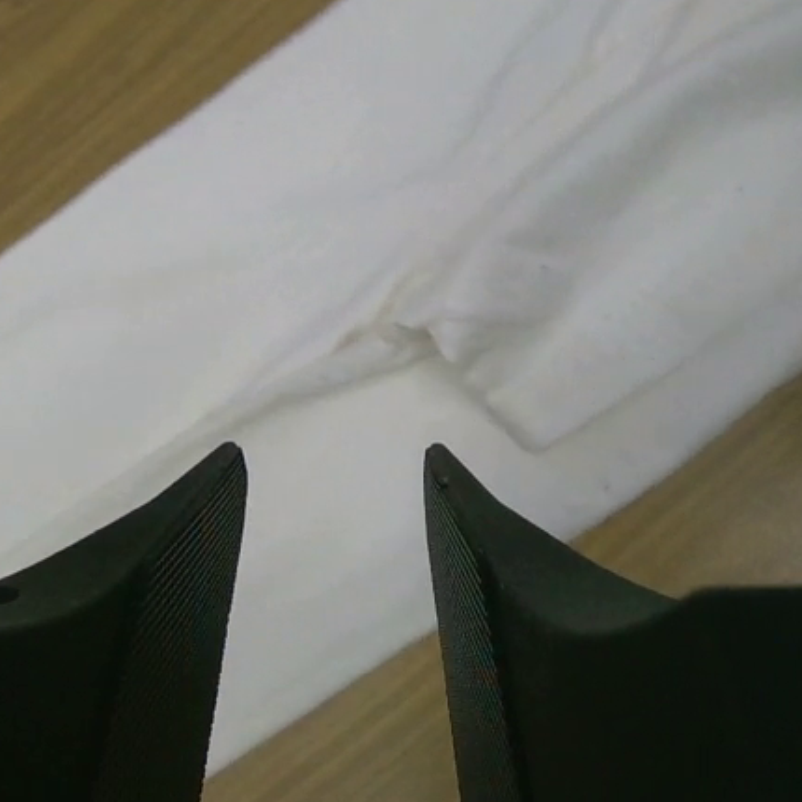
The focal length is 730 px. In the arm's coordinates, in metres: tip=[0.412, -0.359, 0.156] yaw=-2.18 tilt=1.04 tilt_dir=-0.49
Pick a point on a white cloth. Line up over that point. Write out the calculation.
White cloth: pixel (590, 172)
Where the gripper would land: (413, 469)
Offset right in the picture ≈ 0.067 m
Offset up in the picture ≈ 0.100 m
Picture right, in the arm's axes = (cos(yaw), sin(yaw)) = (cos(-2.18), sin(-2.18)) = (-0.572, -0.820)
Picture up, in the arm's axes = (-sin(yaw), cos(yaw)) = (0.820, -0.572)
Move = offset right × picture right + offset up × picture up = 0.067 × (-0.572, -0.820) + 0.100 × (0.820, -0.572) = (0.044, -0.112) m
New position = tip + move = (0.412, -0.359) + (0.044, -0.112) = (0.456, -0.471) m
Distance to move = √(0.044² + (-0.112)²) = 0.120 m
Lined up already (within 0.02 m)? 0.120 ≥ 0.02, so no
